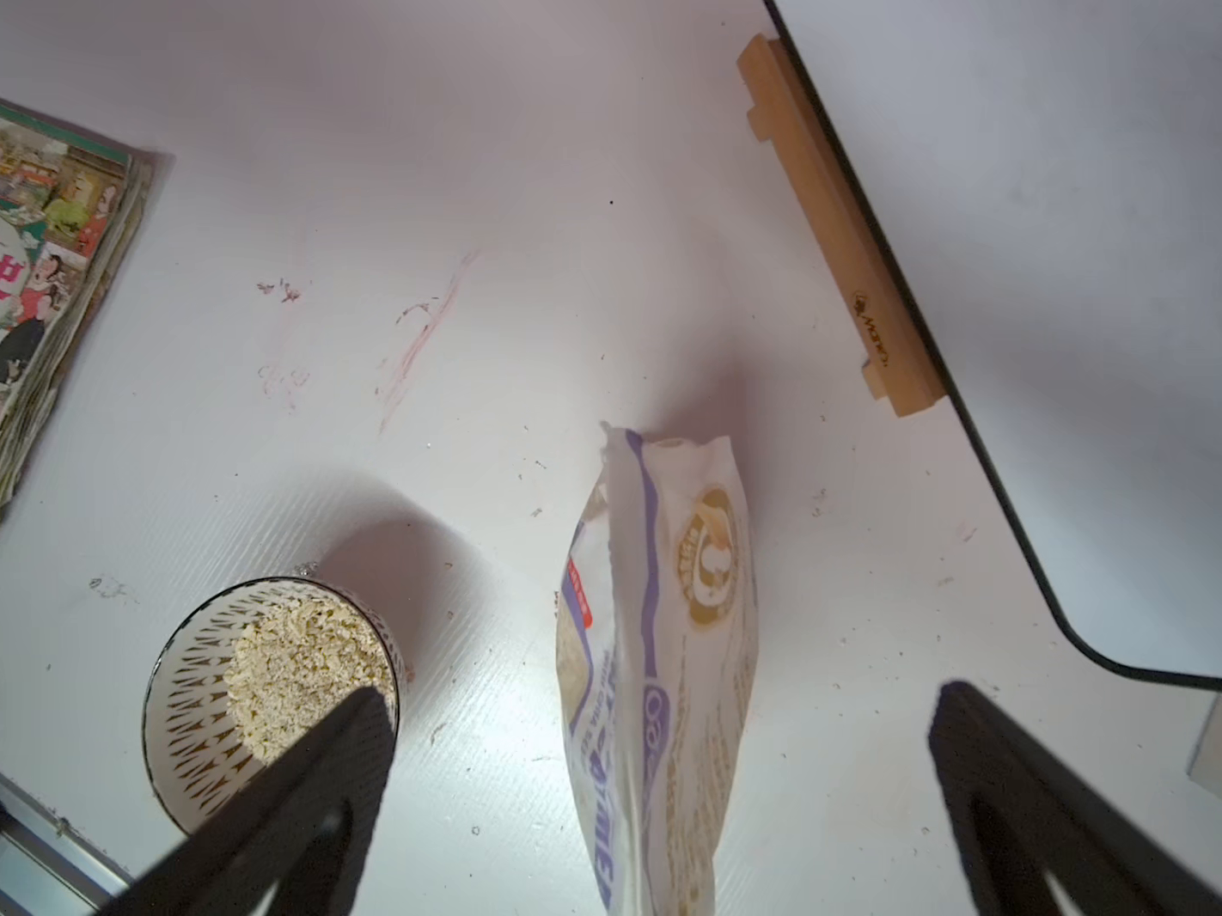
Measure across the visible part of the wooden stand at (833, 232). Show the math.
Real span ~ 18.5 cm
Endpoints: (747, 47), (917, 410)
Span in the image = sqrt((917 - 747)**2 + (410 - 47)**2) = 401 px
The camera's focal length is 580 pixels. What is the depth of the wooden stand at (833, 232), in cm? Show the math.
Depth = focal length * real span / span in the image = 580 * 18.5 / 401 = 26.8 cm
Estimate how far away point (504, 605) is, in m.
0.317
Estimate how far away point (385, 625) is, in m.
0.315
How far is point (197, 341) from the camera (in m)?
0.330
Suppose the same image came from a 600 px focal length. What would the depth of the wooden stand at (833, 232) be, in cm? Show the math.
Depth = focal length * real span / span in the image = 600 * 18.5 / 401 = 27.7 cm
